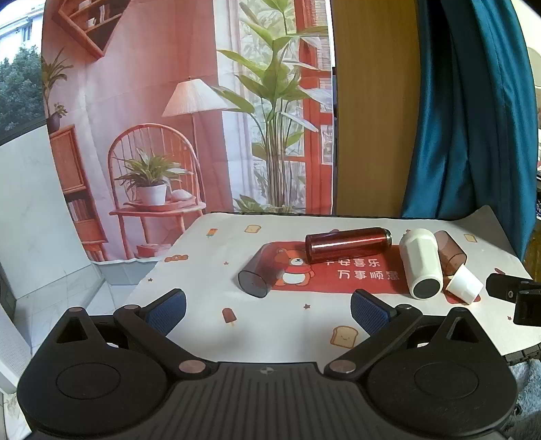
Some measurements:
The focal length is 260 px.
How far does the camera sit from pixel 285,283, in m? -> 0.50 m
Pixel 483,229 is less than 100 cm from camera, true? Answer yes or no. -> yes
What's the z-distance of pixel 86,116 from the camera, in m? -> 0.78 m
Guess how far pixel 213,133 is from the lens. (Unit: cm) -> 86 cm
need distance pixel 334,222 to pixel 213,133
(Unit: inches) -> 20 in
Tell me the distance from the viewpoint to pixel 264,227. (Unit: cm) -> 72 cm
